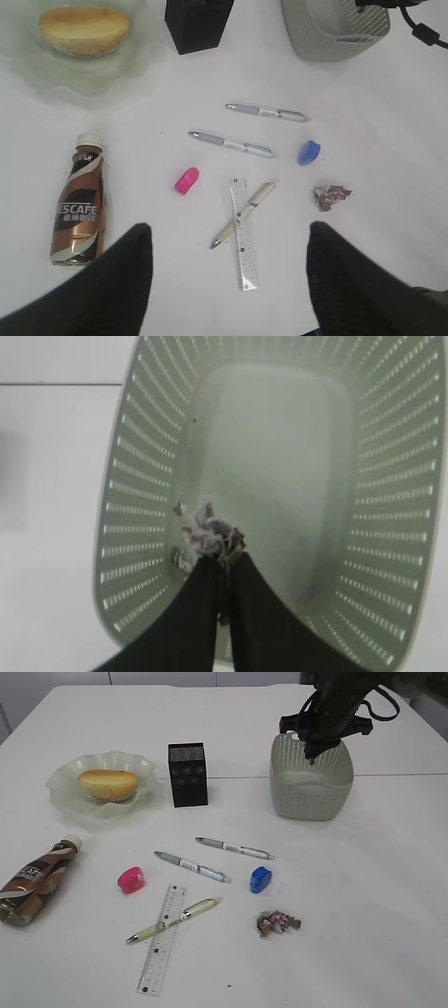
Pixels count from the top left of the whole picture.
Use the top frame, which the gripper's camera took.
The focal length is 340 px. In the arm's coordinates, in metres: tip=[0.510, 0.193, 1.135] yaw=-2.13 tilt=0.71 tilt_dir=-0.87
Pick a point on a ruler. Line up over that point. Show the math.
Ruler: pixel (241, 232)
Going straight down, the gripper lands at: (155, 259)
Gap right in the picture ≈ 0.119 m
Gap up in the picture ≈ 0.040 m
Picture right, in the arm's axes = (cos(yaw), sin(yaw)) = (cos(-2.13), sin(-2.13)) = (-0.531, -0.848)
Picture up, in the arm's axes = (-sin(yaw), cos(yaw)) = (0.848, -0.531)
Move = gap right * picture right + gap up * picture up = 0.119 * (-0.531, -0.848) + 0.040 * (0.848, -0.531) = (-0.029, -0.122) m
Goal = tip + move = (0.510, 0.193) + (-0.029, -0.122) = (0.481, 0.071) m
Distance to move = sqrt((-0.029)^2 + (-0.122)^2) = 0.125 m
Already lined up (within 0.02 m)? 0.125 >= 0.02, so no
